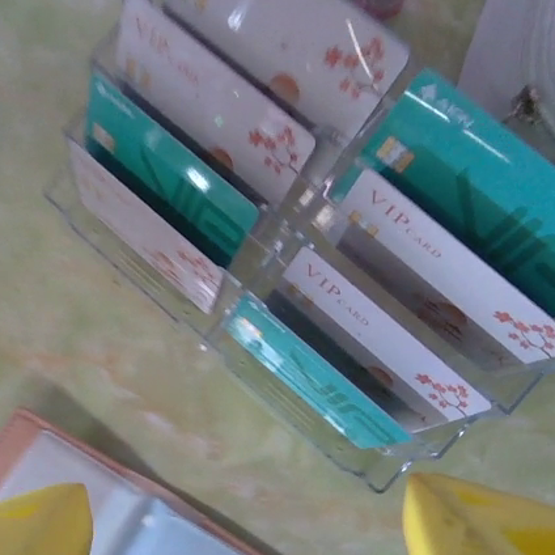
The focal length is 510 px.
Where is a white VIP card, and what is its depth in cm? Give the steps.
Position in the image: (182, 79)
Opposite edges: (120, 28), (298, 175)
Size in the image = sqrt((298 - 120)^2 + (175 - 28)^2) = 231 px
Actual size ≈ 8.6 cm
Distance from the camera = focal length * actual size / size in the image = 510 * 8.6 / 231 = 19.0 cm
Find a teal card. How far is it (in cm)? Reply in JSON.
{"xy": [508, 203], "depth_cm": 15.7}
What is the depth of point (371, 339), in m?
0.192
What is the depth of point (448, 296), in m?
0.178
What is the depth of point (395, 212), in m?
0.165
